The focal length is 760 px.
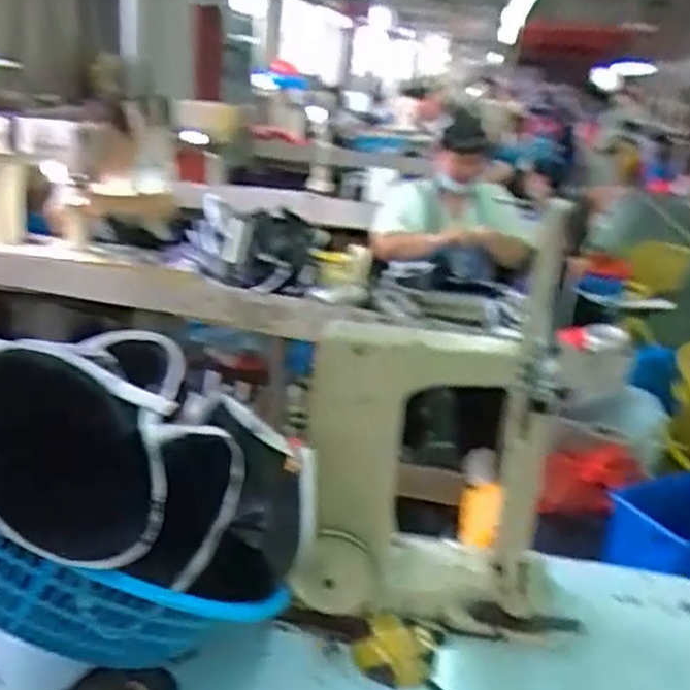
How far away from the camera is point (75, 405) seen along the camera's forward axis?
2.402ft

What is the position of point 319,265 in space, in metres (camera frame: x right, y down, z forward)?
(-0.074, -0.229, 2.183)

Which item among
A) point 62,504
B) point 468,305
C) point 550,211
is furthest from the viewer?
point 468,305

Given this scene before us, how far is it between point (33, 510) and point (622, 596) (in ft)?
2.757

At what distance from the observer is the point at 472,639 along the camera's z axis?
1014 millimetres

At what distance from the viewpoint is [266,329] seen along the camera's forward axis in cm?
214.2

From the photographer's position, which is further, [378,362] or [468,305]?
[468,305]

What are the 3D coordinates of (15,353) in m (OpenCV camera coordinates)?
(-0.321, 0.008, 0.734)

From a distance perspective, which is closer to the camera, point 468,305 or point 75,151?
point 468,305

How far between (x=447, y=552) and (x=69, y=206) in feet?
6.610

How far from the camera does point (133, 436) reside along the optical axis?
728 millimetres

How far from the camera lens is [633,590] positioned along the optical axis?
1.112 meters

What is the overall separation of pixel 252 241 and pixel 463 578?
141.8 cm

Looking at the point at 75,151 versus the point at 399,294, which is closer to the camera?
the point at 399,294

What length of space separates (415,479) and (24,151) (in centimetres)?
164.2

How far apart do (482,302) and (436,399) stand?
73.3 cm

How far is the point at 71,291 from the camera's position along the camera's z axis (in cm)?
227.3

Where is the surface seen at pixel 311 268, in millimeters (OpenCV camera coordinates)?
(-95, -220, 2181)

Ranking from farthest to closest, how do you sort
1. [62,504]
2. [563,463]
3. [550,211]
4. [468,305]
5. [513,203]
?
[513,203]
[468,305]
[563,463]
[550,211]
[62,504]

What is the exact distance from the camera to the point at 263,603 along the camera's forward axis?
83.3cm

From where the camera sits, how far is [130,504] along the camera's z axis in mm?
693

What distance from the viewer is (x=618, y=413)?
230.5cm

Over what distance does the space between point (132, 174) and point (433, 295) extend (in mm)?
1160
